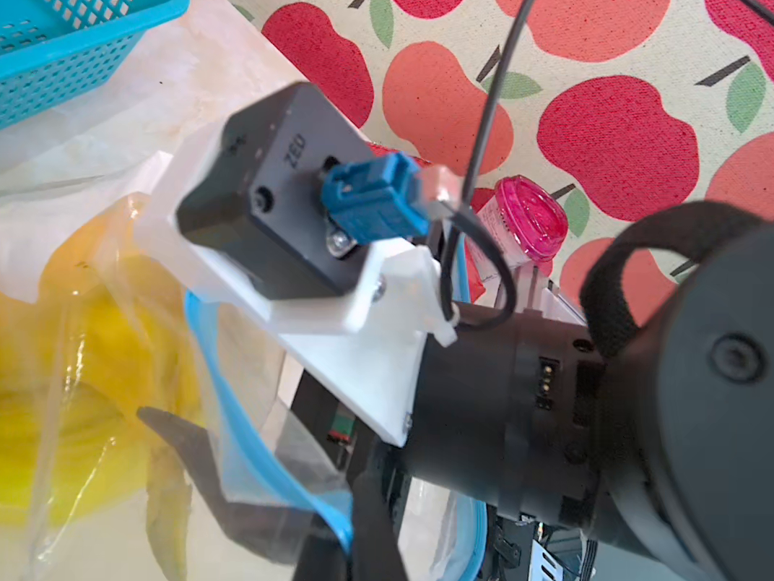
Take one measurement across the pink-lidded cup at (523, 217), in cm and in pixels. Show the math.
Physical span ≈ 9.5 cm
Edge pixels: (500, 180), (549, 259)
Span in the image = √((549 - 500)² + (259 - 180)²) = 93 px
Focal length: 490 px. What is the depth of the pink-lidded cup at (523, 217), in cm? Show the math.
Depth = focal length × physical span / span in the image = 490 × 9.5 / 93 = 50.1 cm
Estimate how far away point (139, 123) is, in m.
0.43
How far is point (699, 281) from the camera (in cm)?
7.2
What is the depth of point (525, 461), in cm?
12.6
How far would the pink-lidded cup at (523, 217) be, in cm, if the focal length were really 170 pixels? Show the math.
Depth = focal length × physical span / span in the image = 170 × 9.5 / 93 = 17.4 cm
